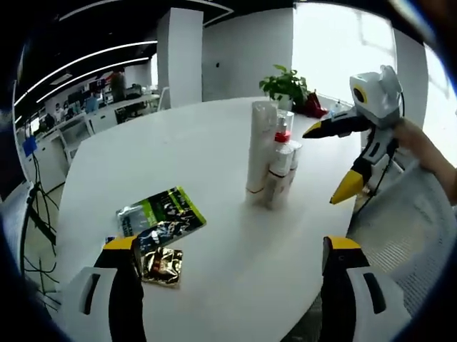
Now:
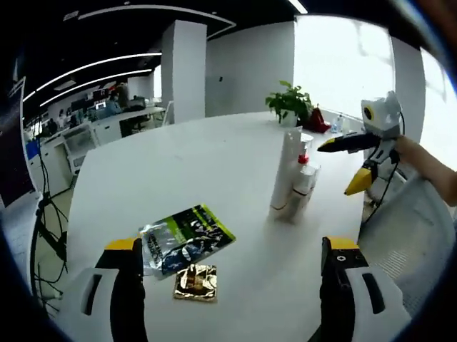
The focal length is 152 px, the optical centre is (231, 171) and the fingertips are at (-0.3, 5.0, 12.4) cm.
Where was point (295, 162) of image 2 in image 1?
[270, 139]
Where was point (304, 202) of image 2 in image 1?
[282, 185]
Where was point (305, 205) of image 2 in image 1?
[287, 189]
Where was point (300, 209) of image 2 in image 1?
[279, 193]
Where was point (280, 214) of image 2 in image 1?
[258, 198]
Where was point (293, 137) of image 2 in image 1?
[263, 108]
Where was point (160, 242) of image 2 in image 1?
[133, 224]
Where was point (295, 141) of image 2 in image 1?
[268, 116]
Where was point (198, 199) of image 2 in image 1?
[176, 181]
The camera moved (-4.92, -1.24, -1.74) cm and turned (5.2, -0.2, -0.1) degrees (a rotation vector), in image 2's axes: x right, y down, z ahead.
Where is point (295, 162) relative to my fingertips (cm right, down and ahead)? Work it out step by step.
Match in image 1: (270, 139)
Lens distortion: too large to triangulate
Depth by eye ≈ 24.1 cm
Right of the camera ≈ 10.8 cm
Down from the camera ≈ -1.5 cm
From the fingertips = (right, down, depth) - fingertips = (10.8, -1.5, 24.1) - (-0.3, 5.0, 12.4) = (11.1, -6.5, 11.7) cm
Between the fingers? no
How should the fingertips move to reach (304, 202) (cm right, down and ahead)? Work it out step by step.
Match in image 1: (282, 185)
Lens distortion: too large to triangulate
Depth by eye ≈ 25.5 cm
Right of the camera ≈ 13.5 cm
Down from the camera ≈ 5.9 cm
From the fingertips = (right, down, depth) - fingertips = (13.5, 5.9, 25.5) - (-0.3, 5.0, 12.4) = (13.8, 0.9, 13.1) cm
Between the fingers? no
